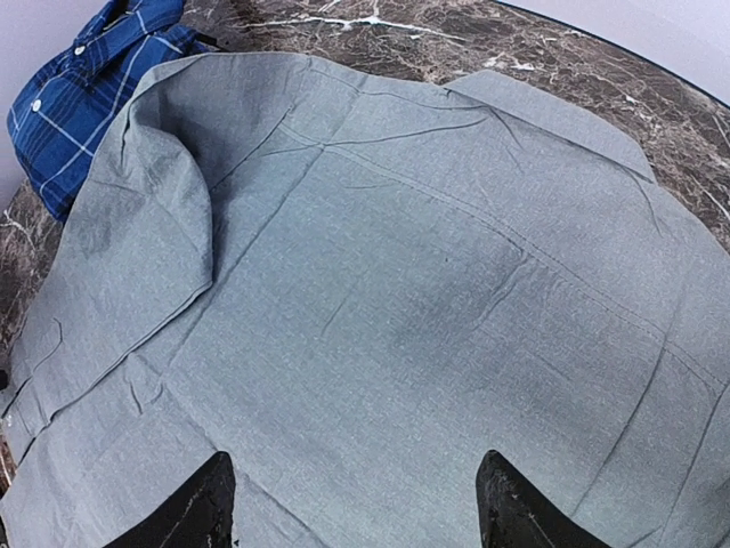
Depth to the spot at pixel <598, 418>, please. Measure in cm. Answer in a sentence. Along the camera's viewing axis, the spot at pixel <598, 418> is 18.1 cm out.
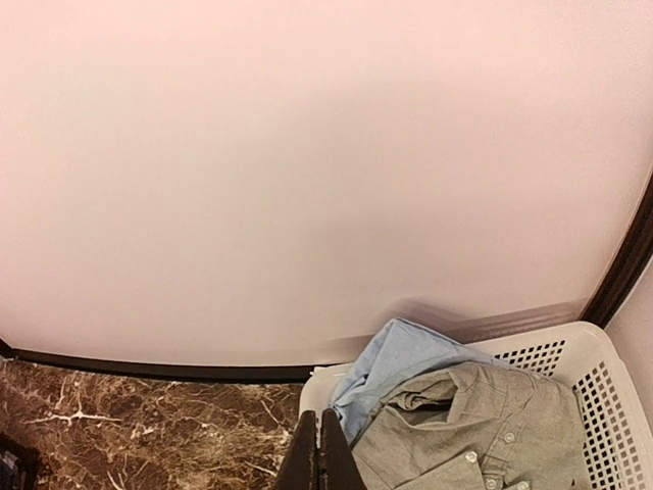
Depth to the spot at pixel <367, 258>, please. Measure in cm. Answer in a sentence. Along the camera's viewing axis, the spot at pixel <367, 258> is 32.9 cm out.
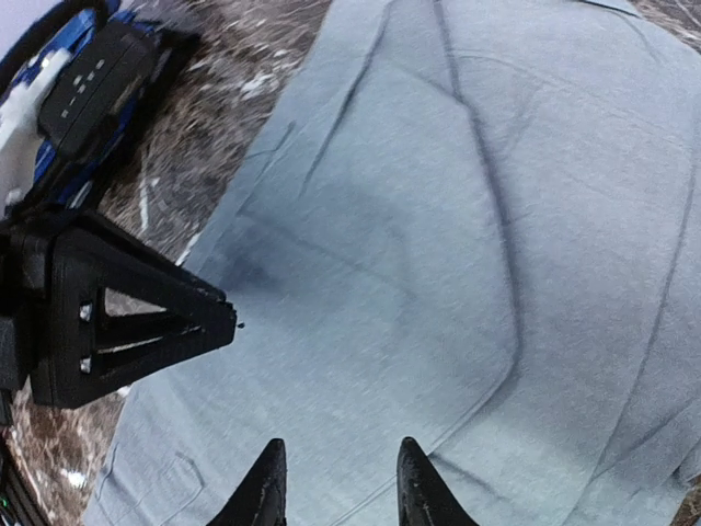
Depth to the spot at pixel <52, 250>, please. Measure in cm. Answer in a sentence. Along the camera's viewing axis, the spot at pixel <52, 250> is 9.5 cm out.
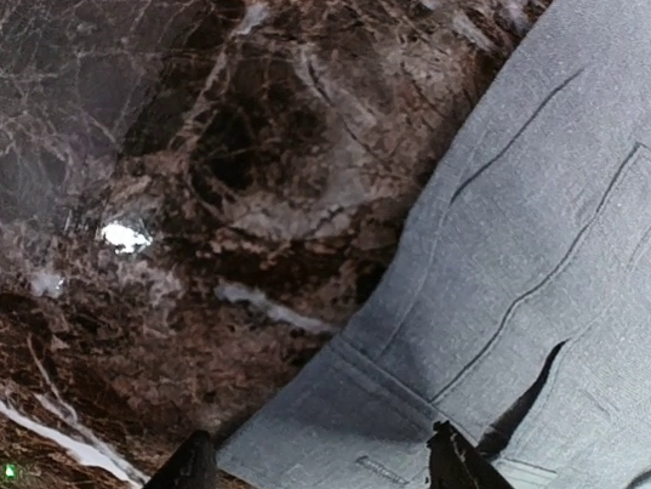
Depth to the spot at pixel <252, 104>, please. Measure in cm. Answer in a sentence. Along the camera's viewing axis, the spot at pixel <252, 104> is 7.6 cm out.
